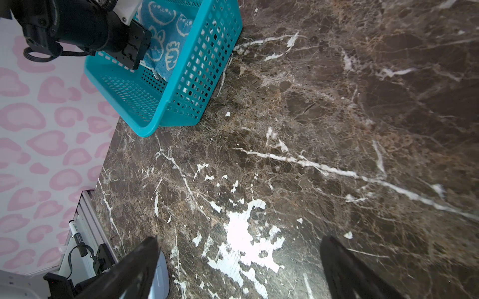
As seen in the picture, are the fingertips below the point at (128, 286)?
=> no
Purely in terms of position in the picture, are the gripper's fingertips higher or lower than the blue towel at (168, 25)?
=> lower
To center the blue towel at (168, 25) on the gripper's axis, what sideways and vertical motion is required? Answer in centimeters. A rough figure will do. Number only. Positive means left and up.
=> [11, 14]
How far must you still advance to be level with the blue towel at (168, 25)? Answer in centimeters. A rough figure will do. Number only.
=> 28
